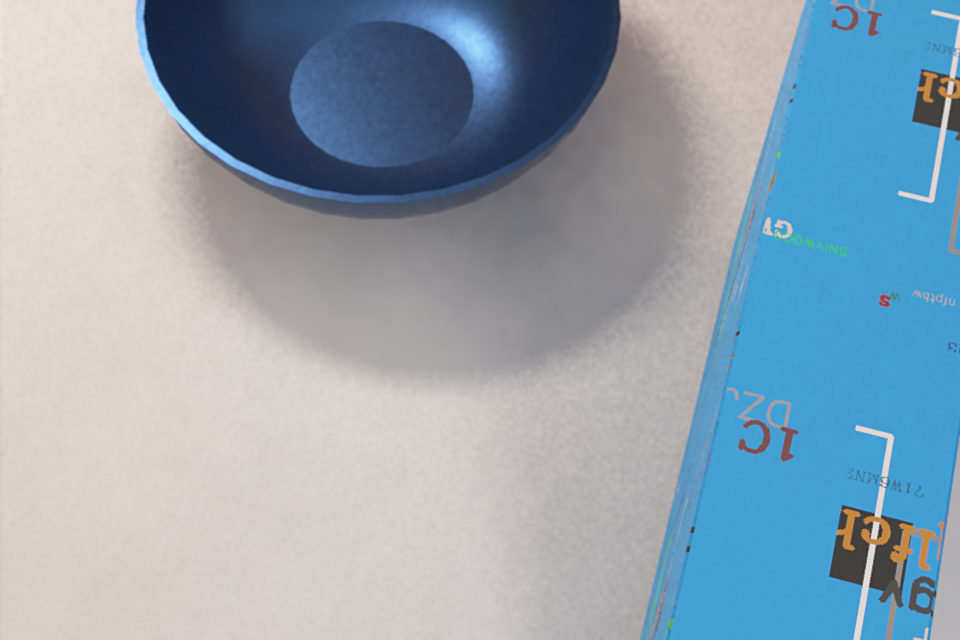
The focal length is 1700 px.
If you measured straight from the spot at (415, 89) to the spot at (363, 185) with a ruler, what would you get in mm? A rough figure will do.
53mm
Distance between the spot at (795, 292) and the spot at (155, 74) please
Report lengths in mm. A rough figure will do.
293mm
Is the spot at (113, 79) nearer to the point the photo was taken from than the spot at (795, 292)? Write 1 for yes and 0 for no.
0
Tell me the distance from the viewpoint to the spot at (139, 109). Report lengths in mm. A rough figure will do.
691mm
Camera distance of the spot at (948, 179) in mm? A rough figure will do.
448mm
